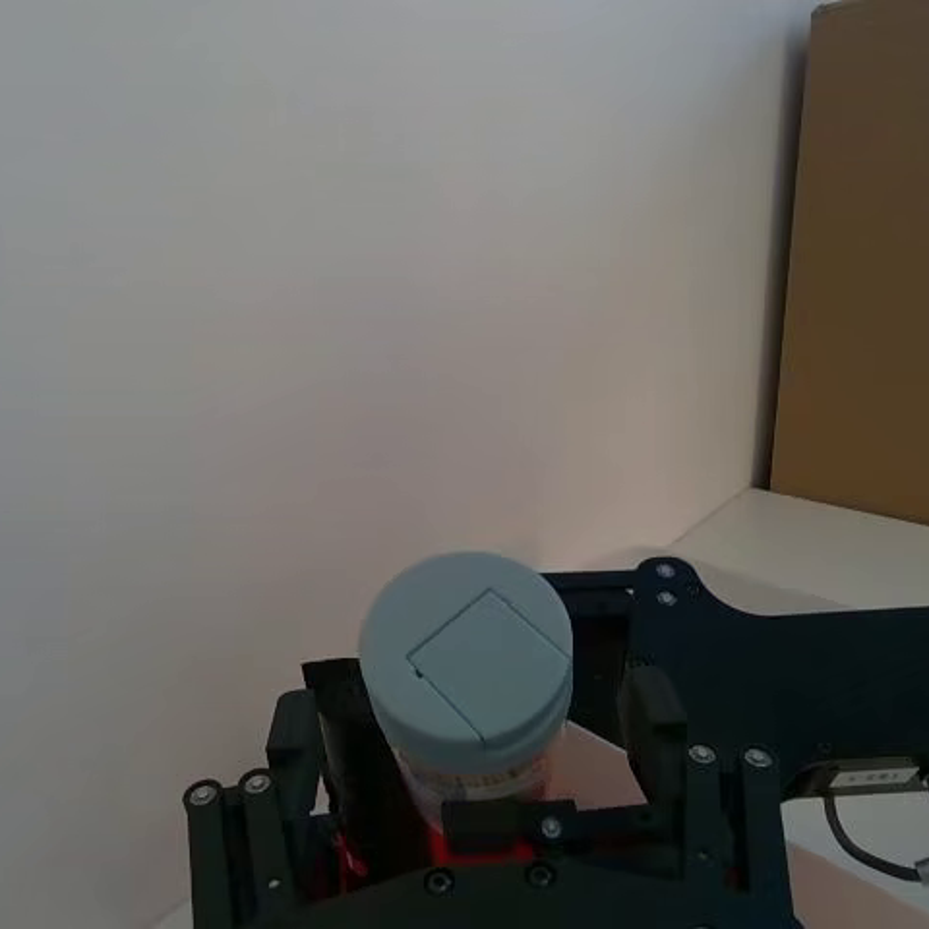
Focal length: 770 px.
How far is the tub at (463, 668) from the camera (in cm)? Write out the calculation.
Real span ≈ 4.6 cm
Edge pixels: (362, 676), (571, 676)
Apparent span = 571 - 362 = 209 px
Distance from the camera = focal length · real span / apparent span = 770 · 4.6 / 209 = 16.9 cm
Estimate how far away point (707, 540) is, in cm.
81.1
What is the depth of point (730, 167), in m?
0.741
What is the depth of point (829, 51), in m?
0.750
